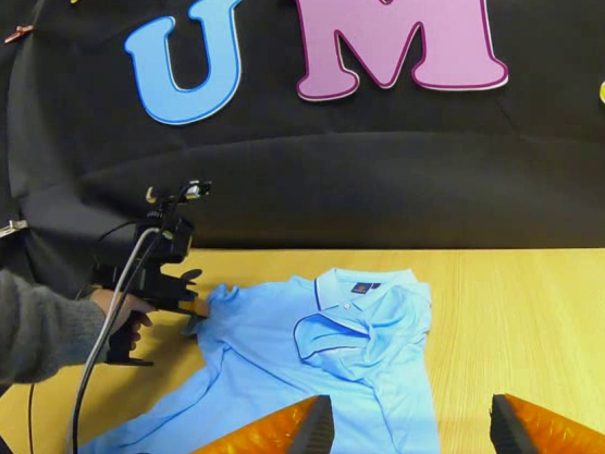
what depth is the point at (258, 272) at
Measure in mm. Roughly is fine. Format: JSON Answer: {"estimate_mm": 703}
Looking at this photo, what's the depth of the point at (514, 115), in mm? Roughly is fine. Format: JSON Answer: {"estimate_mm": 436}
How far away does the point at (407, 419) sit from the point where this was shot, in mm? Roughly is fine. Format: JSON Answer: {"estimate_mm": 270}
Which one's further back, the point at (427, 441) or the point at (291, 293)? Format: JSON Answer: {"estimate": "point at (291, 293)"}
